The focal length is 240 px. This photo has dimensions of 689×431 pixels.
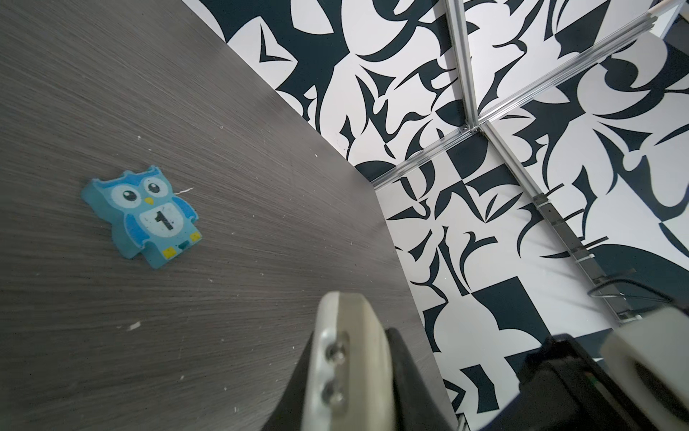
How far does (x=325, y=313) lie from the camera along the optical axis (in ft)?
0.22

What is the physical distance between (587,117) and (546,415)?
35.92 inches

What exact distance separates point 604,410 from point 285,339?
0.817ft

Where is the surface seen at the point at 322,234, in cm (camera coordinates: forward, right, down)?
(43.6, -5.5, 4.9)

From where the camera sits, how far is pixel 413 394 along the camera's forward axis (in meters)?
0.07

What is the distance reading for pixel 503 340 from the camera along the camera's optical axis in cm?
65.8

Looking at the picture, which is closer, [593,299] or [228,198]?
[228,198]

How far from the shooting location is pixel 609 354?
0.09 m

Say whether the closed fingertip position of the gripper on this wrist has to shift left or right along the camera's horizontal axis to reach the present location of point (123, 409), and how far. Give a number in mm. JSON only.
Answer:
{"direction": "left", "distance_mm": 135}

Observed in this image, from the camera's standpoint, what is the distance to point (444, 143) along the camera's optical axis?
2.931 feet

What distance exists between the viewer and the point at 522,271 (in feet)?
2.24

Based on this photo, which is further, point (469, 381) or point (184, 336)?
point (469, 381)

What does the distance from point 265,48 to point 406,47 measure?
0.33 metres

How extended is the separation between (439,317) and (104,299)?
30.77 inches

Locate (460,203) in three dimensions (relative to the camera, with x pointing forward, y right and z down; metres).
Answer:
(0.822, 0.365, -0.008)

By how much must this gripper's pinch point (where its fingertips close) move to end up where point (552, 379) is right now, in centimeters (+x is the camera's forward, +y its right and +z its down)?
(3.5, 10.8, 3.7)

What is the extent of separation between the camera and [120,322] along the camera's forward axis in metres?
0.16

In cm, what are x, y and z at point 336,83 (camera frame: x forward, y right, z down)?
(60.7, -4.3, -28.6)

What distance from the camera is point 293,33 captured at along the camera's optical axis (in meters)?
0.49

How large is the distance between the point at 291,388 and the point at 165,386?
0.527 feet

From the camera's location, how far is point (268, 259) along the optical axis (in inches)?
11.58

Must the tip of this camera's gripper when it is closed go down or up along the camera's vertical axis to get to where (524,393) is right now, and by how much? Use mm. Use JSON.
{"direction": "down", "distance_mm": 43}

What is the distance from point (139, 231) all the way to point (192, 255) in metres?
0.05

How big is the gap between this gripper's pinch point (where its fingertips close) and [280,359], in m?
0.20

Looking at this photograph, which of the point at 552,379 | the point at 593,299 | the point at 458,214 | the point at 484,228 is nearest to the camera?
the point at 552,379

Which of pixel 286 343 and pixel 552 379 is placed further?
pixel 286 343

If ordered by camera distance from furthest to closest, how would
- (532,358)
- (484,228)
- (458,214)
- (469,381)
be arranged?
1. (458,214)
2. (484,228)
3. (469,381)
4. (532,358)
